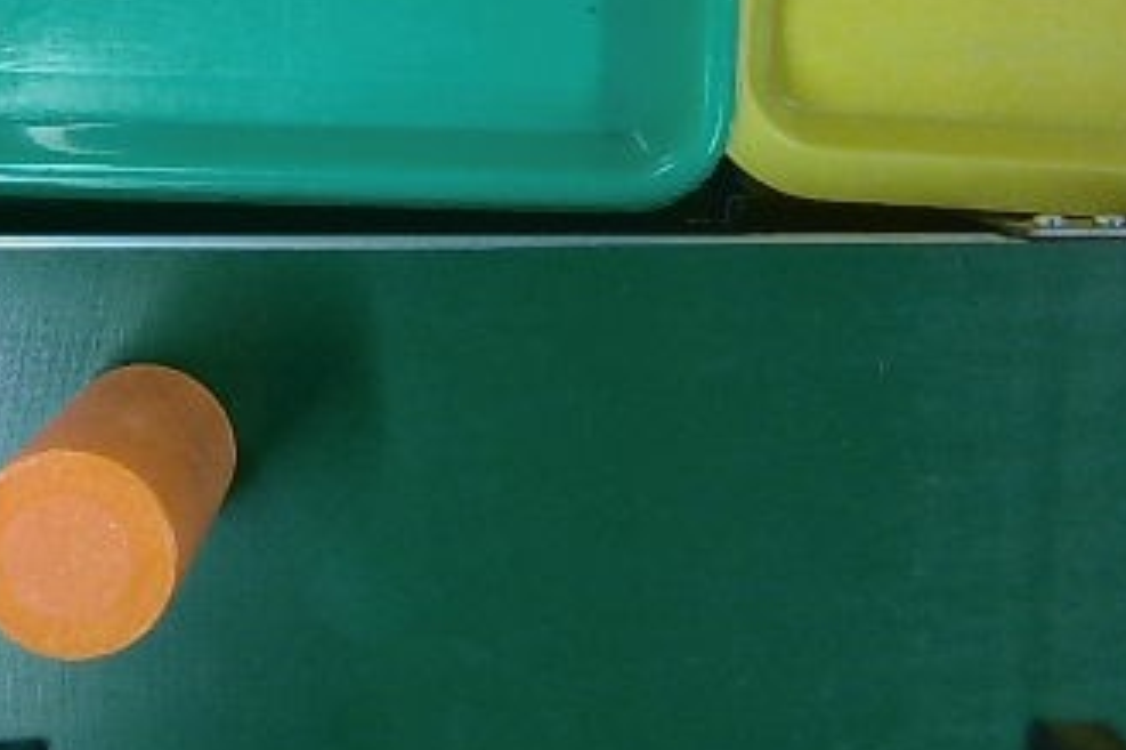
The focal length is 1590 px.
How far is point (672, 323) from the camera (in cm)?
39.4
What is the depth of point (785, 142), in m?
0.431
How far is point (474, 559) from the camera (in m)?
0.400
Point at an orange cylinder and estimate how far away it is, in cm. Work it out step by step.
Position in the image: (80, 535)
Endpoints: (33, 439), (178, 584)
Size in pixels = √((178 − 33)² + (584 − 439)²) = 205 px
Real size ≈ 4.0 cm
Distance = focal length × real size ÷ size in pixels = 1590 × 4.0 ÷ 205 = 31.0 cm
